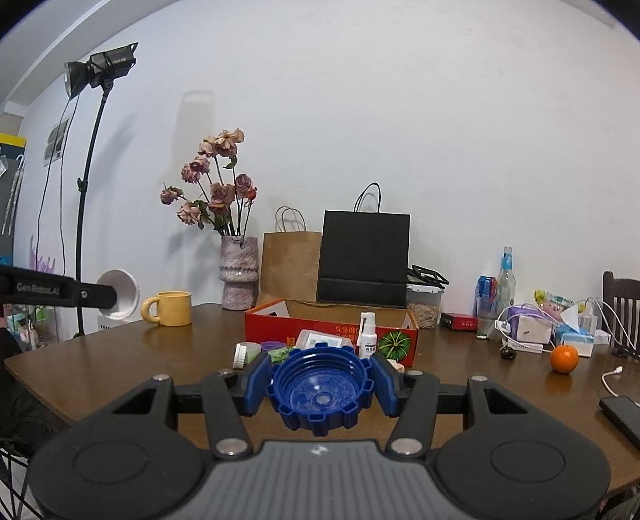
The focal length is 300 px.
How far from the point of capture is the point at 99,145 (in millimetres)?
1179

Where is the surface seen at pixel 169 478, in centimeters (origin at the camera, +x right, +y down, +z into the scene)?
(-2.8, 3.5, 4.2)

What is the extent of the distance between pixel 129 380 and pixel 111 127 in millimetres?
1558

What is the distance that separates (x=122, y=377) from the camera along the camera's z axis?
0.362 m

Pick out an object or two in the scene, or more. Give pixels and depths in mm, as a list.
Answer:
- yellow mug [170, 307]: 664 mm
- red box [320, 322]: 530 mm
- orange [563, 358]: 424 mm
- white spray bottle [367, 336]: 486 mm
- blue cap [320, 393]: 126 mm

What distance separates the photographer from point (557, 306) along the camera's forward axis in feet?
2.430

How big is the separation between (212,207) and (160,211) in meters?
0.466

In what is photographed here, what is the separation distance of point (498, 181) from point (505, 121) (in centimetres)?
25.0

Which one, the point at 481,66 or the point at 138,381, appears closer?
the point at 138,381

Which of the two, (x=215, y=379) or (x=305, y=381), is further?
(x=305, y=381)

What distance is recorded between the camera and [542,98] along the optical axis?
2.385ft

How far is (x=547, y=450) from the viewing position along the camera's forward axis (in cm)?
4.4

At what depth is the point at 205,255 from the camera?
107.2cm

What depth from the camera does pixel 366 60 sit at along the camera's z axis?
2.850 feet

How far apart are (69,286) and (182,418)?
0.212 m

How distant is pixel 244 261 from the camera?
919 mm

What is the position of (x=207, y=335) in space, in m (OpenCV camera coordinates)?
(-0.257, 0.105, 0.633)

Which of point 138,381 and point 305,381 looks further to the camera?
point 138,381
